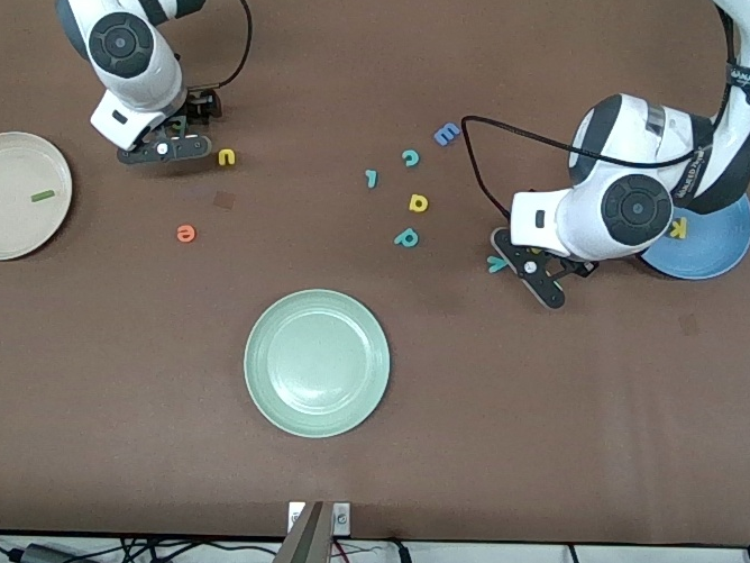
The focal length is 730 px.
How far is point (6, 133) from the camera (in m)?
1.128
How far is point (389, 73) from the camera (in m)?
1.180
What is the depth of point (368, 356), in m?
1.030
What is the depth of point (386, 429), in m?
1.002
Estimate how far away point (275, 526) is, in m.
0.964
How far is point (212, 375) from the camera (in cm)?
102.6
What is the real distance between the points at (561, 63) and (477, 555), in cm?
74.1
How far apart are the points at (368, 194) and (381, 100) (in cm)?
16.1
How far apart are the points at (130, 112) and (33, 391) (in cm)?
42.1
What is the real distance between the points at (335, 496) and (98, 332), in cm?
40.1
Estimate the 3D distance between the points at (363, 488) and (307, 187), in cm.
43.3
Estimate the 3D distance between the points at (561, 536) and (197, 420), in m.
0.509
